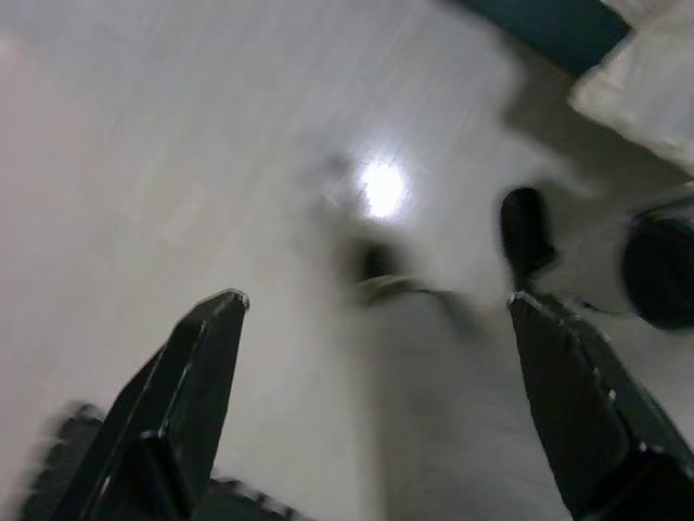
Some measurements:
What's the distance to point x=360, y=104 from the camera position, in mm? 597 millimetres
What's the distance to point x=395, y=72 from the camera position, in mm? 594 millimetres
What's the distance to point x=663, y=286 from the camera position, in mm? 307 millimetres
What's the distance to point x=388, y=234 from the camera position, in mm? 646 millimetres
